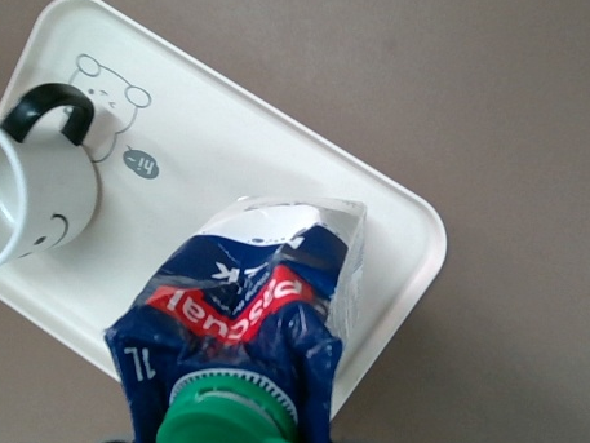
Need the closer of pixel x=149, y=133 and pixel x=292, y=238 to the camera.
Pixel x=292, y=238 is closer.
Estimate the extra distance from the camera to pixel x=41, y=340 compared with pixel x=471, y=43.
It's 61 mm deeper.
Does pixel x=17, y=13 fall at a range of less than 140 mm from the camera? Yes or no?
No.
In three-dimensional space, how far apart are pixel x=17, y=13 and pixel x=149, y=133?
About 126 mm, straight-line.
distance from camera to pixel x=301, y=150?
Around 323 mm.
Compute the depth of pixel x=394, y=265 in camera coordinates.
The depth is 322 mm.
